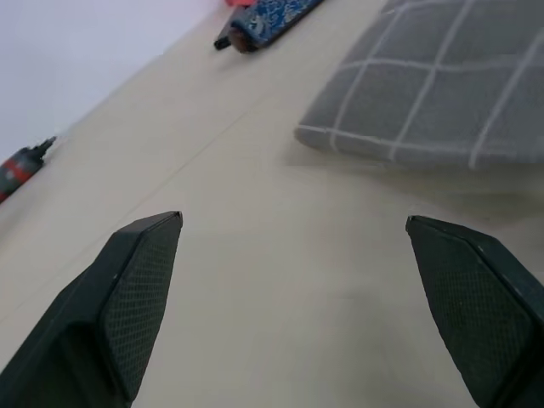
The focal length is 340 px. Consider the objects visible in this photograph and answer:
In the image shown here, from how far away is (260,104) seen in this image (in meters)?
0.264

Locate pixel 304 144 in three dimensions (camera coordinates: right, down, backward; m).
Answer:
(0.020, -0.035, -0.195)

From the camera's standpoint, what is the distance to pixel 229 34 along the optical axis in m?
0.344

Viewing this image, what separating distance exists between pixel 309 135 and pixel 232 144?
8.3cm

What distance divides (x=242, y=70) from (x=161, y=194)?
0.164 meters

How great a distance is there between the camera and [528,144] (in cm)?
10.3

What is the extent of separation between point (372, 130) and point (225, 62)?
11.00 inches

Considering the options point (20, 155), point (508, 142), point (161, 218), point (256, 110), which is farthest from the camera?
point (20, 155)

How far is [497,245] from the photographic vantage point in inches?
2.76

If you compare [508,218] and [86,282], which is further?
[508,218]

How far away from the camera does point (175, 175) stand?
10.11 inches

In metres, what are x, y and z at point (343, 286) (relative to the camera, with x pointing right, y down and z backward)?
(0.026, 0.028, -0.118)

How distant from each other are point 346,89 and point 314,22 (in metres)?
0.203

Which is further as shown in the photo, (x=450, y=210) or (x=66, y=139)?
(x=66, y=139)

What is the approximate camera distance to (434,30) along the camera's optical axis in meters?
0.142

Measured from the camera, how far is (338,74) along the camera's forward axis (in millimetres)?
174

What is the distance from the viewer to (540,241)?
10.0 centimetres

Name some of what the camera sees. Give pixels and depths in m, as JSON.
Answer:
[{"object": "pouch", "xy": [442, 76], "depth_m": 0.134}]
